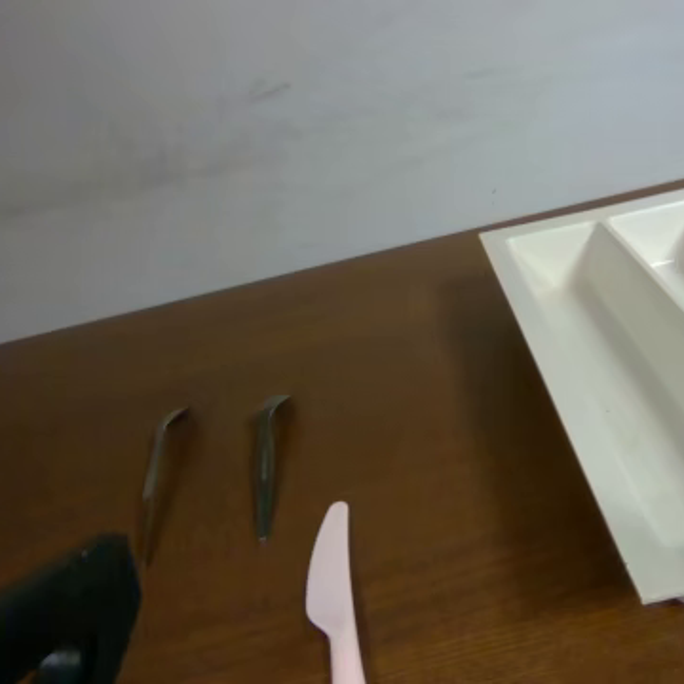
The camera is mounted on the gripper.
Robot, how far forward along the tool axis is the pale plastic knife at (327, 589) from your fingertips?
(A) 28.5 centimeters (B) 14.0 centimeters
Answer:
B
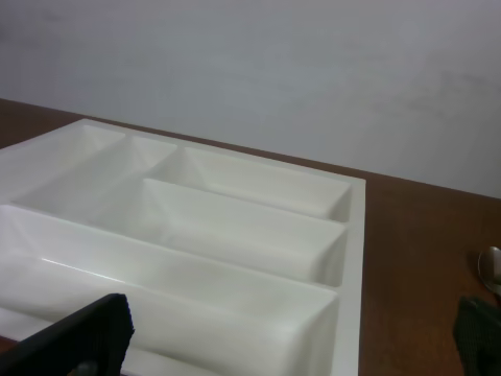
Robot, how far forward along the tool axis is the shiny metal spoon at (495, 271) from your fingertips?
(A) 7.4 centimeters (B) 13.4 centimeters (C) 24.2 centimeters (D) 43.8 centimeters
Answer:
C
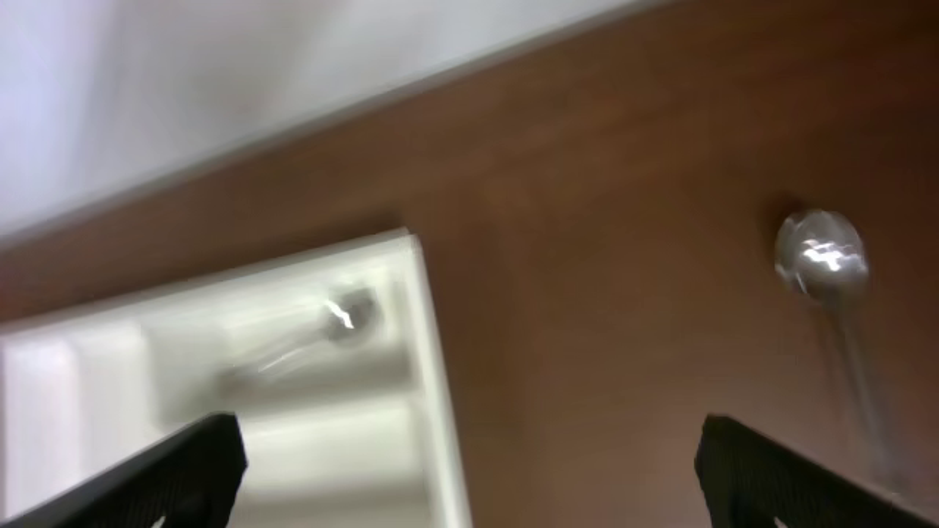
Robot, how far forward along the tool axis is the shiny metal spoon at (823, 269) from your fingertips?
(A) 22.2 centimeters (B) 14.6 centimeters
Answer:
A
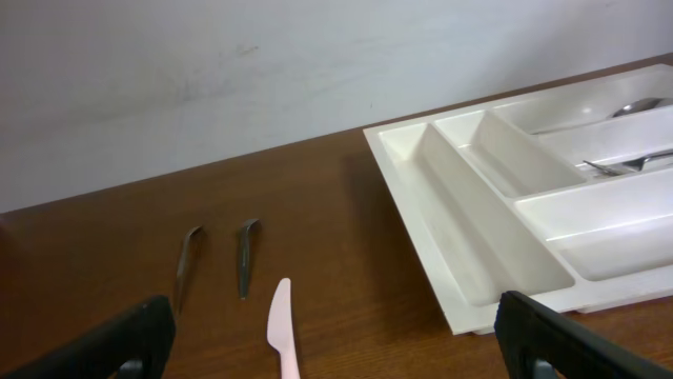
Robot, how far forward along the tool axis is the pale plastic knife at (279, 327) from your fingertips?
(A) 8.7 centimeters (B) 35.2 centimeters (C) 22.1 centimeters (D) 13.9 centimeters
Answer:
D
